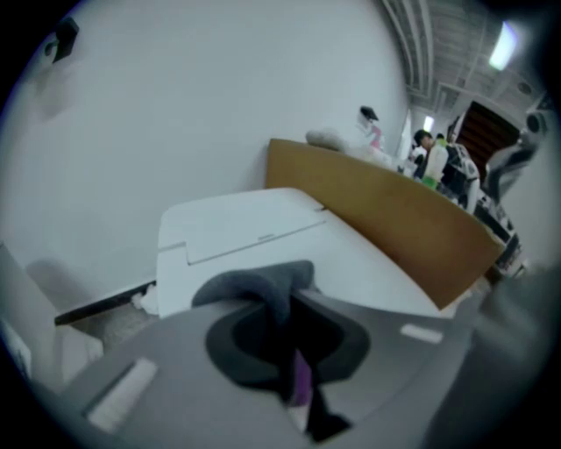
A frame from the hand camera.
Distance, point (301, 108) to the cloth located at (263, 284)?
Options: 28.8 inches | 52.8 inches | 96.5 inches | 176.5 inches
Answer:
28.8 inches
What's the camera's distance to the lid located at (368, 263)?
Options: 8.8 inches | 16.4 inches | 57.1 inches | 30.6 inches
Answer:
8.8 inches
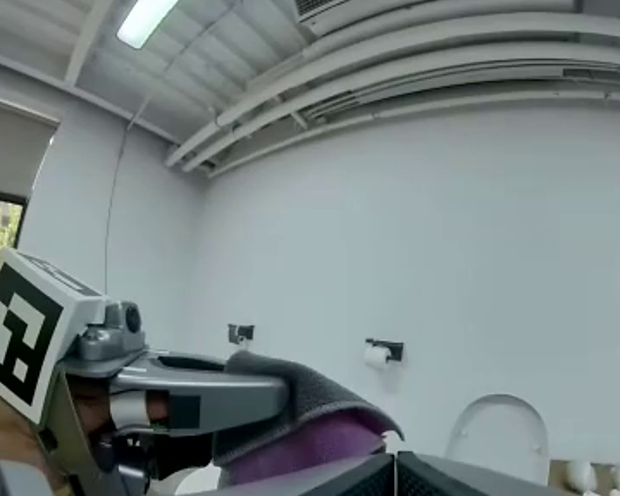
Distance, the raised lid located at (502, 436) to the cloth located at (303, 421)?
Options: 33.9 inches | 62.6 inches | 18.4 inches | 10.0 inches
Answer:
33.9 inches
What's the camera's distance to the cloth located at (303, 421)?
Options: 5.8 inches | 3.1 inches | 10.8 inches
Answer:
5.8 inches
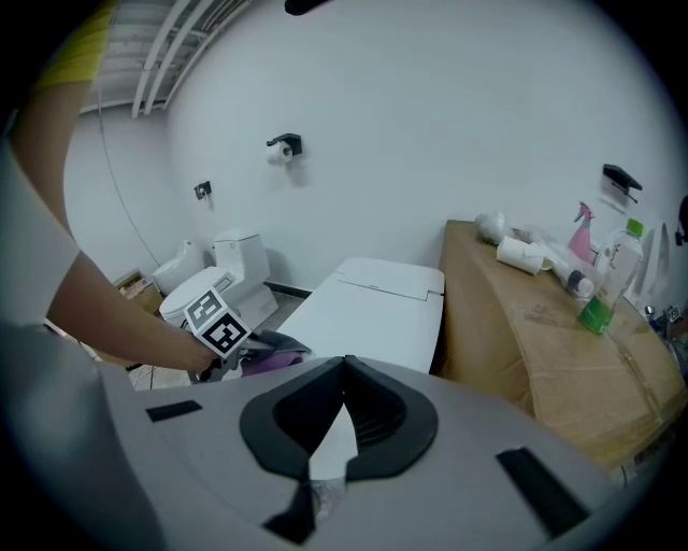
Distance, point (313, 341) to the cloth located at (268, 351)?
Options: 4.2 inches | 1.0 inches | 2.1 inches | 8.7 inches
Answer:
4.2 inches
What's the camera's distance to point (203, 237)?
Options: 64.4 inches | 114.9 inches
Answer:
64.4 inches
